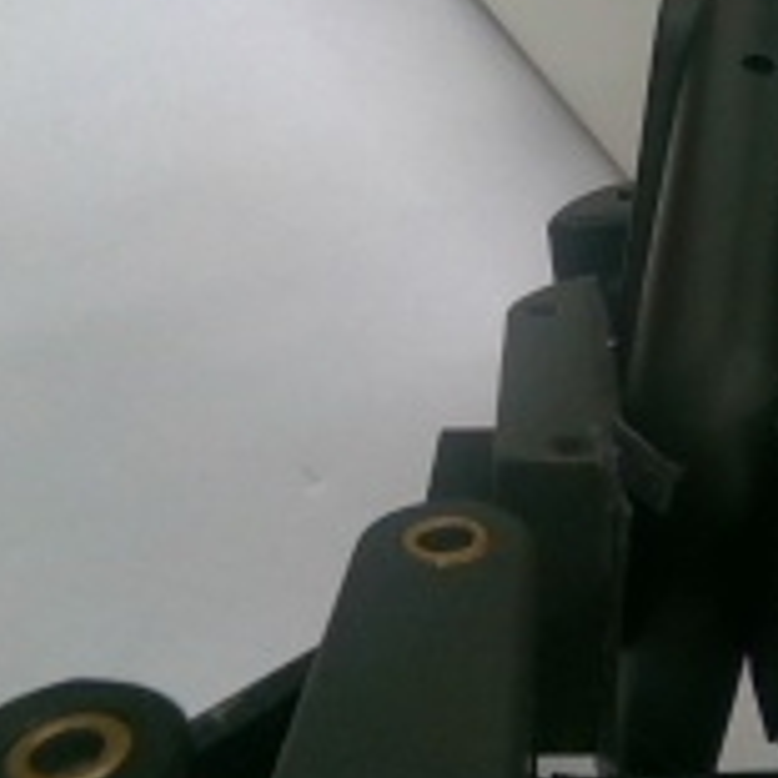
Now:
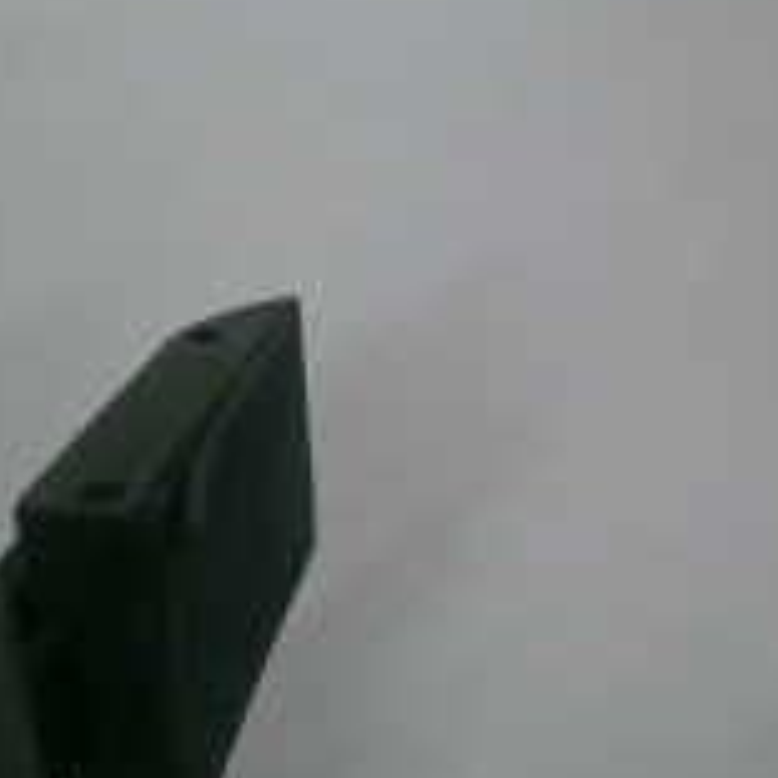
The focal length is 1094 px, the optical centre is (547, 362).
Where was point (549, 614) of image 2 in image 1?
out of view
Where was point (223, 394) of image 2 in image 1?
on the gripper
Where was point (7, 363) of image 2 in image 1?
out of view
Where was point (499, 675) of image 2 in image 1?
out of view
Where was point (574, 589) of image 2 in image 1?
out of view
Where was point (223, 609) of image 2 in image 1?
on the gripper
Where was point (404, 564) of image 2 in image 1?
out of view
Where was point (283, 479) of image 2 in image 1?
on the gripper
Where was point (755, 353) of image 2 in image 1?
out of view
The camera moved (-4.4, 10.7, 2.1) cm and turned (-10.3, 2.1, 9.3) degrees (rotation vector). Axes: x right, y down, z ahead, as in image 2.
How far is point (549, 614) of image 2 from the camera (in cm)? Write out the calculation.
Same point in image 1: out of view, so can't triangulate
Depth ~ 16.5 cm
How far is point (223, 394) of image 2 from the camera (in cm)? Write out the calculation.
Same point in image 1: it moves with the camera, so can't triangulate
Depth ~ 8.3 cm
